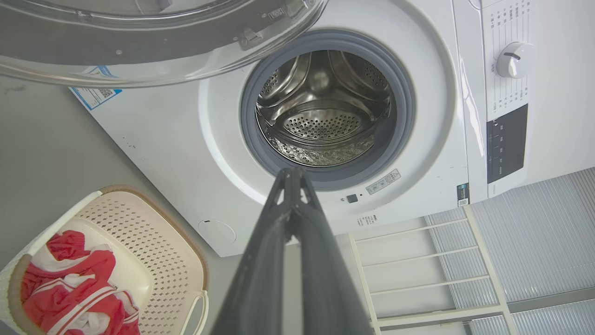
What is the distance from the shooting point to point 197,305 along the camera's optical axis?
1.565 feet

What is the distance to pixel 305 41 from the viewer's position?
1.284ft

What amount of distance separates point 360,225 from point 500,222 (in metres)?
1.798

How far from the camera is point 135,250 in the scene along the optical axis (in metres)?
0.485

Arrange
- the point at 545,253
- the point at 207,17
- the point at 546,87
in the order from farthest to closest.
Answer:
1. the point at 545,253
2. the point at 546,87
3. the point at 207,17

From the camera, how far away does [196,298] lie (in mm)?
468

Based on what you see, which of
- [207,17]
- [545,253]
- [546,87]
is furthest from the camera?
[545,253]

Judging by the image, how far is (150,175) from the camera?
1.862 ft

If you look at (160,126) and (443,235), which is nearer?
(160,126)

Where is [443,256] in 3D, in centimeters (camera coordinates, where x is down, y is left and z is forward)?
(71.1, -111.8, 170.0)

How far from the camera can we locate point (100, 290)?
362 mm

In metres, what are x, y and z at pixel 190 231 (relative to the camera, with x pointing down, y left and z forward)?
(0.208, 0.314, 0.683)

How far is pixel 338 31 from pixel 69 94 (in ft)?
1.917

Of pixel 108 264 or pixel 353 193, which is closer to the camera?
pixel 108 264

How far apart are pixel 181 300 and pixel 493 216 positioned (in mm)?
2153

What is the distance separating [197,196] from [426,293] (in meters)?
1.893

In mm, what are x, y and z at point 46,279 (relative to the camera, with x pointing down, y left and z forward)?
(173, 366, 314)

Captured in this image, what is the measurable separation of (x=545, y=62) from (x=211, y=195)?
28.83 inches

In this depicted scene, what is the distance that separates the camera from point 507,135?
438 mm

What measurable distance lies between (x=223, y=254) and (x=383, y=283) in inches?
63.87

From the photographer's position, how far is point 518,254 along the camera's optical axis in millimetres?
1591

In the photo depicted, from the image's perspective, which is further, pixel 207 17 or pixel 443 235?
pixel 443 235

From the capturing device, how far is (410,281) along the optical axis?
1.762 m
